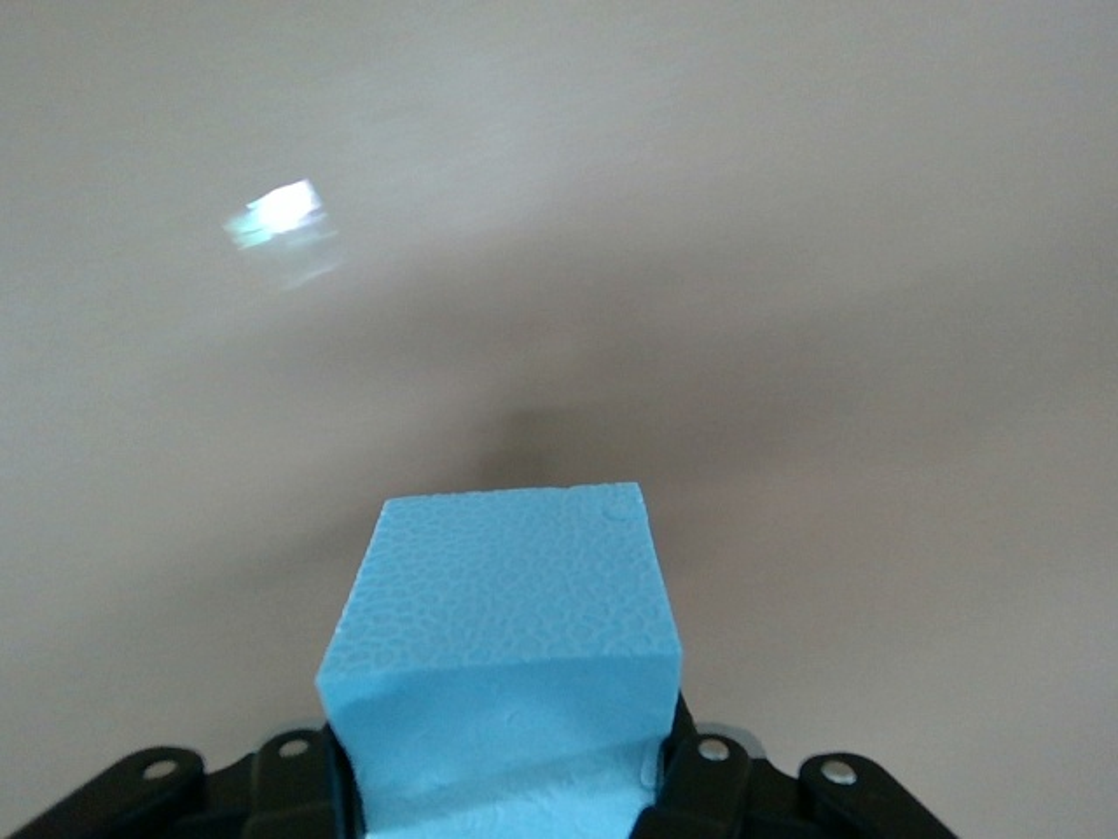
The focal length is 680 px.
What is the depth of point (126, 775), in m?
0.104
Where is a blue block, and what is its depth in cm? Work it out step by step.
Location: (498, 677)
Edges: (324, 661), (680, 661)
Apparent span = 680 - 324 = 356 px
Physical span ≈ 6.0 cm
Depth = focal length * physical span / apparent span = 680 * 6.0 / 356 = 11.5 cm
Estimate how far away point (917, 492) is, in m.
0.284
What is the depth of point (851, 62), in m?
0.231
